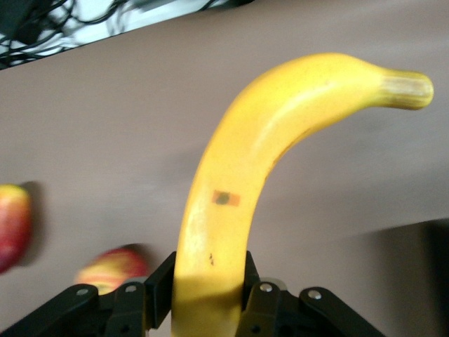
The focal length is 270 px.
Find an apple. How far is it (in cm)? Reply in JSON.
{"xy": [15, 198], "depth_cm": 34.7}
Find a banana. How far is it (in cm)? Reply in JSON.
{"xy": [311, 91], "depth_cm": 12.0}
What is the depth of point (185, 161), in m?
0.35
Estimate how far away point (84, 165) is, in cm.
37.2
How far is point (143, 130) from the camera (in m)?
0.36
